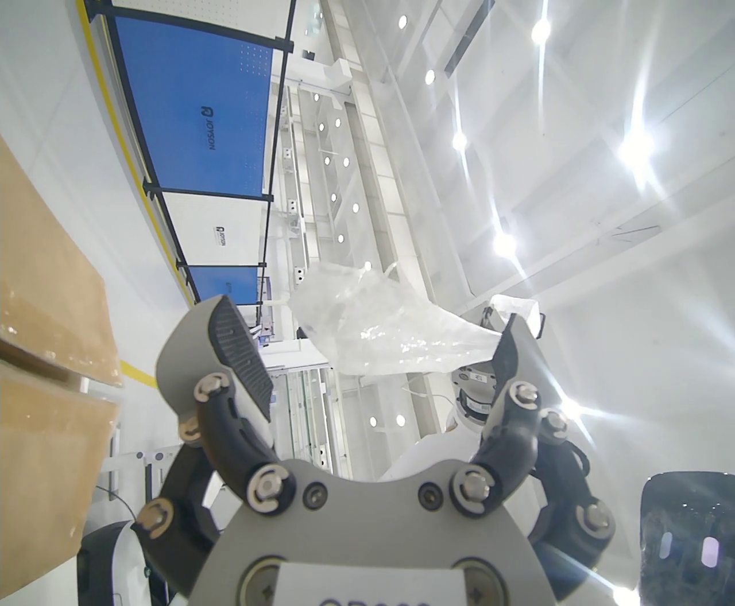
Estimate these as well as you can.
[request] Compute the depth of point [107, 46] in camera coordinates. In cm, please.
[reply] 146 cm.
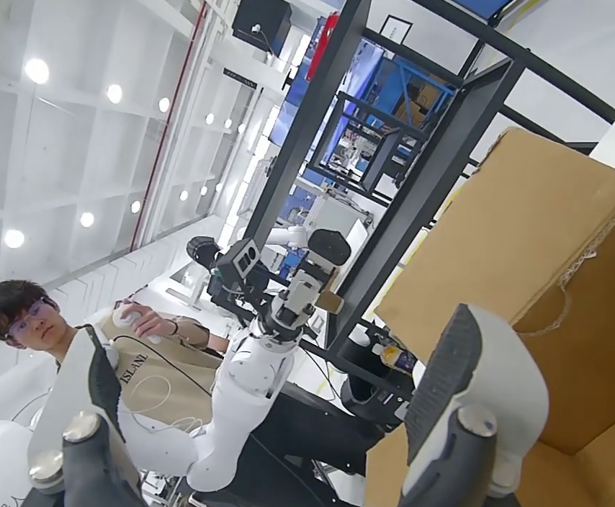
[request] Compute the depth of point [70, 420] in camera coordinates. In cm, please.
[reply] 7 cm.
